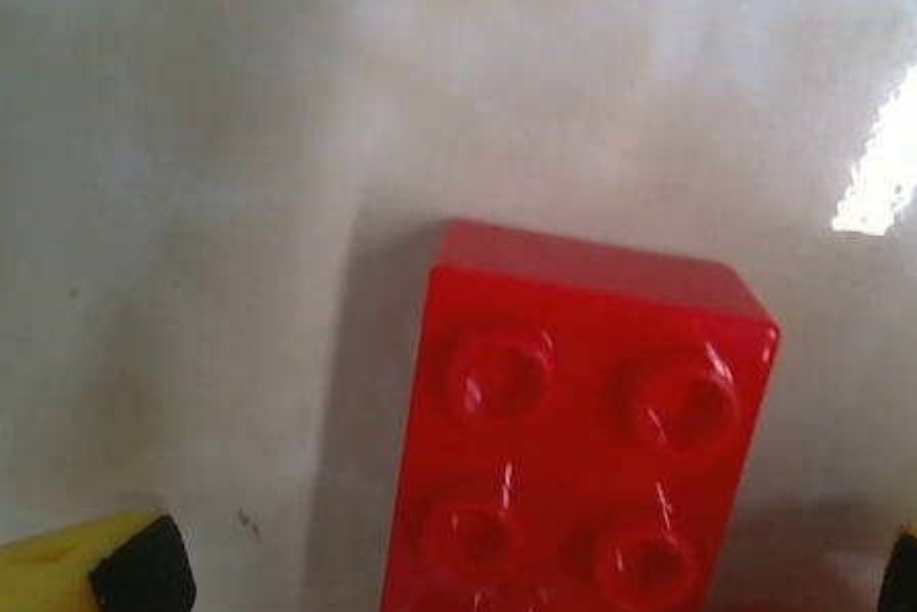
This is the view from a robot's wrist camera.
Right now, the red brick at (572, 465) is 22mm from the gripper tips.
